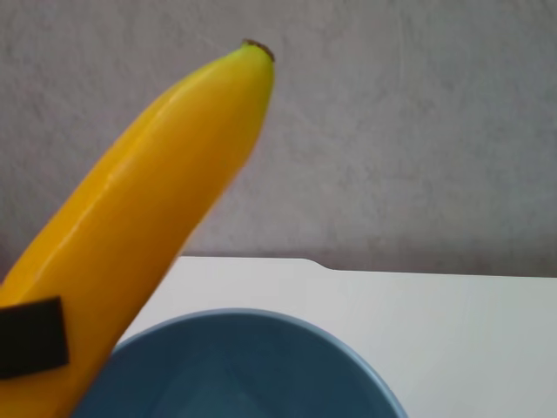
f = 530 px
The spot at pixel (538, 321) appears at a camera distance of 44.9 cm.
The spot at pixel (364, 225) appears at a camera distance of 60.4 cm.
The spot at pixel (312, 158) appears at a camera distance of 59.6 cm.
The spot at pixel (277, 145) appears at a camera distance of 61.2 cm.
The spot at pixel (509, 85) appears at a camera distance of 46.6 cm.
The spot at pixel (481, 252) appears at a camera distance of 55.1 cm.
